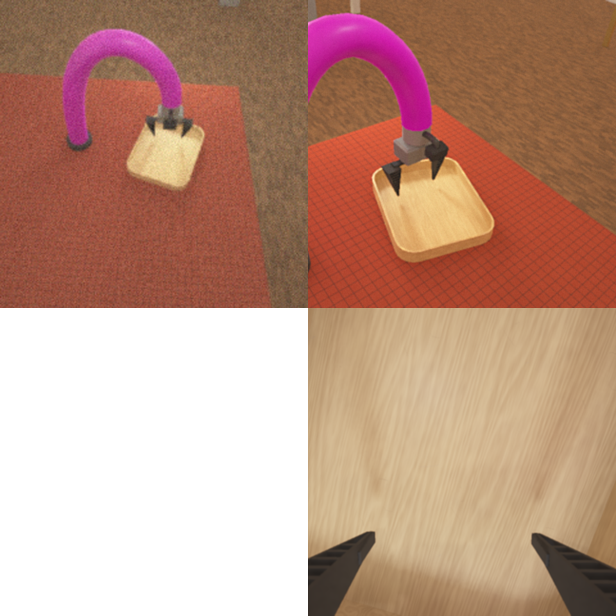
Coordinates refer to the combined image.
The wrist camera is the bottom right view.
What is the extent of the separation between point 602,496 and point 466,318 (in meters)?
0.137

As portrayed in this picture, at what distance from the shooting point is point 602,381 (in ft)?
0.474

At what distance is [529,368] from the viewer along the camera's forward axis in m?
0.142

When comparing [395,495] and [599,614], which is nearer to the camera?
[599,614]

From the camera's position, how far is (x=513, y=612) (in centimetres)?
16.1

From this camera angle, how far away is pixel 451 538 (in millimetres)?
154

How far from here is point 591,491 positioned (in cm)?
15.3

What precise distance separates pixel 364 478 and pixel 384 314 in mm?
100

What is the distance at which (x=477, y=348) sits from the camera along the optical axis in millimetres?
140

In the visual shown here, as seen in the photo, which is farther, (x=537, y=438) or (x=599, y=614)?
(x=537, y=438)

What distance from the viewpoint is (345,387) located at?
0.460 feet

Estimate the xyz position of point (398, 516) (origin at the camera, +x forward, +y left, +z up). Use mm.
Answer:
(151, 42, -36)

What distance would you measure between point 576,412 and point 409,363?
0.347ft

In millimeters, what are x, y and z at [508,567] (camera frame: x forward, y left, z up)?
(157, -30, -70)

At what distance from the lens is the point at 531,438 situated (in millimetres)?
147

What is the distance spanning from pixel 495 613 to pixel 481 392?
0.480 feet

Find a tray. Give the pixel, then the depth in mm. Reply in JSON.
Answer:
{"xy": [448, 450], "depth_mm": 147}
